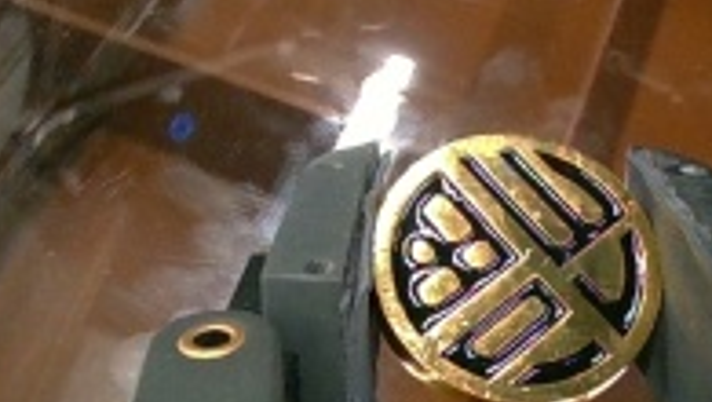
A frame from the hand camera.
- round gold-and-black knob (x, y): column 520, row 275
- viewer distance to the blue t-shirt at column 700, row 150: no blue t-shirt visible
